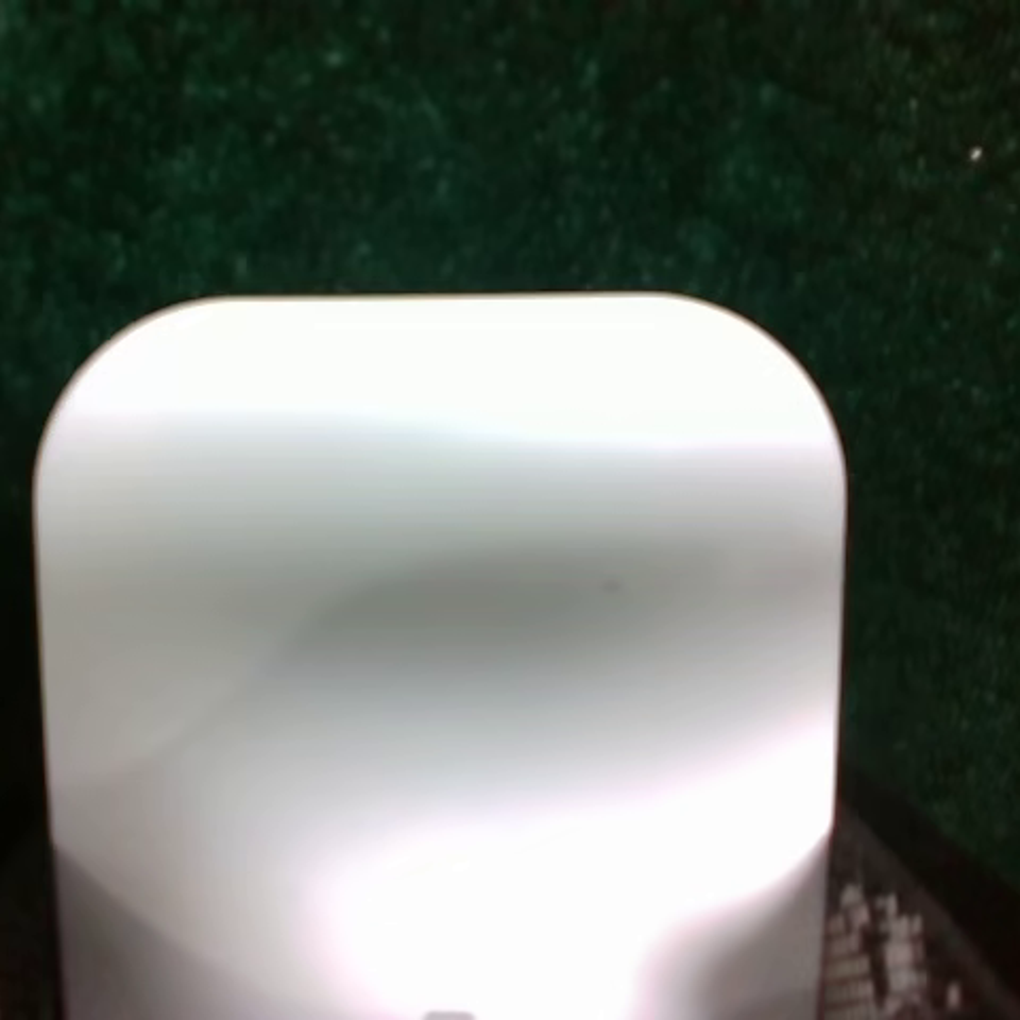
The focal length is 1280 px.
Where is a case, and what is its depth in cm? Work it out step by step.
Pixel: (436, 640)
Opposite edges: (41, 657), (840, 657)
Size in pixels = 840 - 41 = 799 px
True size ≈ 5.8 cm
Depth = focal length × true size / size in pixels = 1280 × 5.8 / 799 = 9.3 cm
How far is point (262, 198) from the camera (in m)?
0.111
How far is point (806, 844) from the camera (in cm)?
9.6
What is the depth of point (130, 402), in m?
0.090
